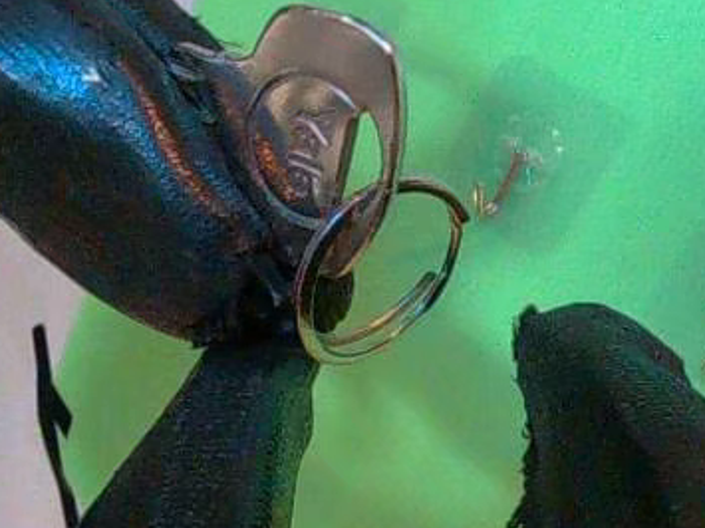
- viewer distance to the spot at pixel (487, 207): 10in
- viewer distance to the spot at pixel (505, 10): 10in
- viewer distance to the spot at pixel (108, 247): 3in
